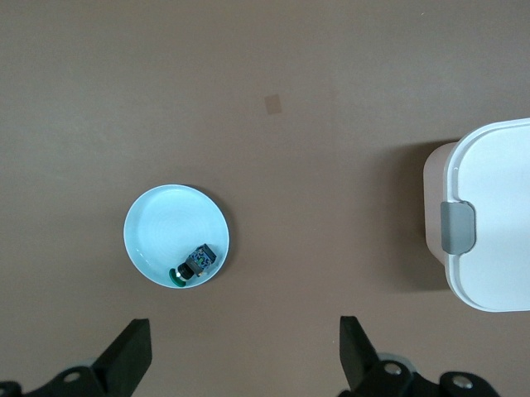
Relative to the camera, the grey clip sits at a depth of 375mm.
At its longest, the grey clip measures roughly 64mm.
